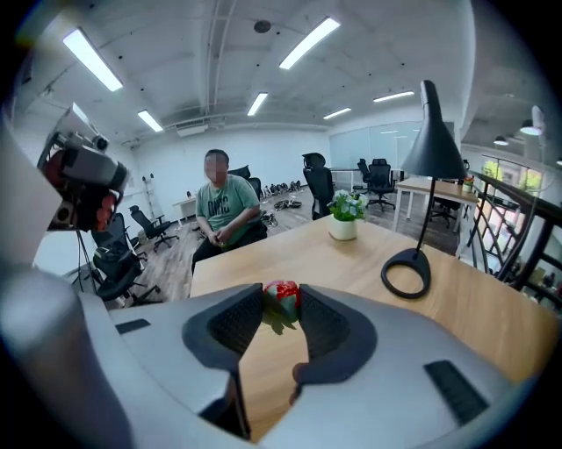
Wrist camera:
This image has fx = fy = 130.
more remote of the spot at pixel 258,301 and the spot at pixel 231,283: The spot at pixel 231,283.
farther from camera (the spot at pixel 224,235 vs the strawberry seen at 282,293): The spot at pixel 224,235.
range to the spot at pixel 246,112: 3.628 meters.
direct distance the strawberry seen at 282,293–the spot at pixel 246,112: 5.270 meters.
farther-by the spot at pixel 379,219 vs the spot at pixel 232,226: 1.252 meters.
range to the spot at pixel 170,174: 3.611 meters.
